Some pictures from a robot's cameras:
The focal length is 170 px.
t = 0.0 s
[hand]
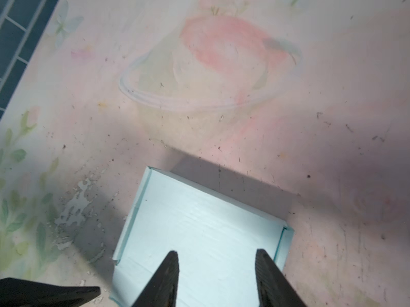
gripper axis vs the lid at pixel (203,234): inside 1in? no
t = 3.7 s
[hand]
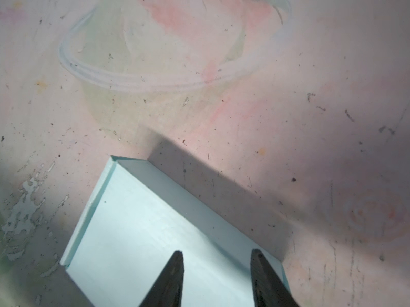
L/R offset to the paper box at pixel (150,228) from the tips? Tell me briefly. Should be 1.8in left.
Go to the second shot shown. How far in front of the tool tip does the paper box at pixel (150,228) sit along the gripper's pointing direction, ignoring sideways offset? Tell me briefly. 1.2in in the pointing direction.
